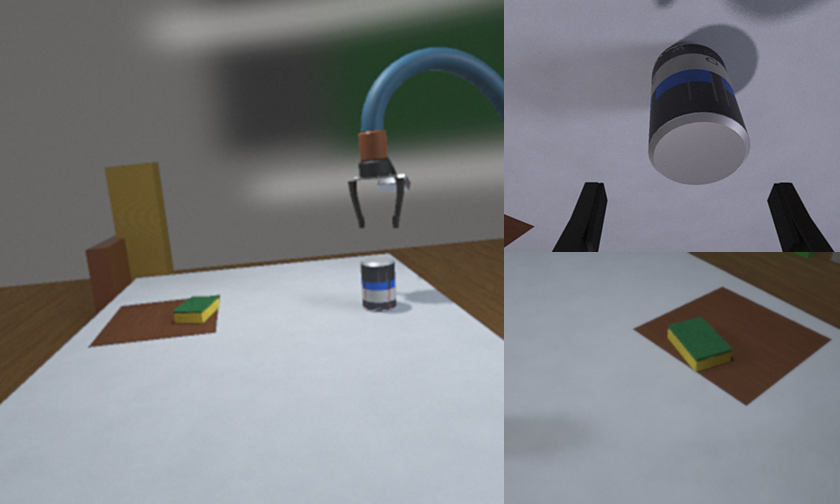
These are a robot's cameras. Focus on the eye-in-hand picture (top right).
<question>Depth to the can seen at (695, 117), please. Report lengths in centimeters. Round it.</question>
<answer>~18 cm</answer>
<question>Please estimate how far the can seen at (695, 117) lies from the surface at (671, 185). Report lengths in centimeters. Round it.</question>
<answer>~24 cm</answer>
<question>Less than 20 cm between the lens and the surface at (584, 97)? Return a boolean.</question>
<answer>False</answer>
